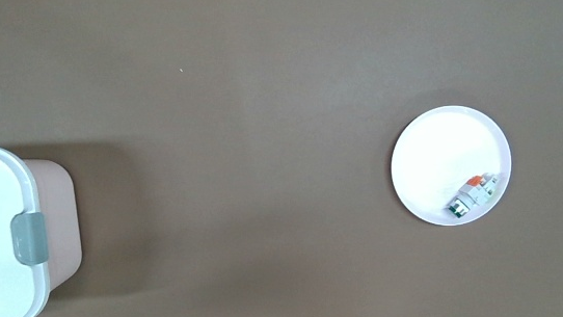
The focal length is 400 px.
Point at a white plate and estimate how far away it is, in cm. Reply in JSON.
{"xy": [450, 144], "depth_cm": 62.5}
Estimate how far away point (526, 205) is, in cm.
63.8
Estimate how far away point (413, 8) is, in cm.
60.6
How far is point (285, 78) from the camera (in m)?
0.623
